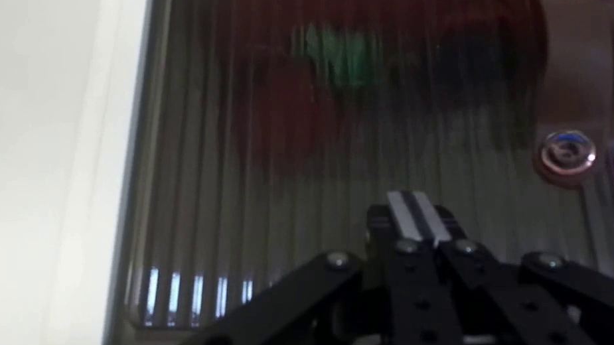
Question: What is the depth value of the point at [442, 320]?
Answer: About 0.093 m.

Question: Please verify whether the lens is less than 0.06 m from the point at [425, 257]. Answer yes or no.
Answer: No.

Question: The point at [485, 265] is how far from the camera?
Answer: About 0.122 m.

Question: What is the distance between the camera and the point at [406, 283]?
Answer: About 0.107 m.

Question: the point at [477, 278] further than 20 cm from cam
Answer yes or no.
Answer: No.

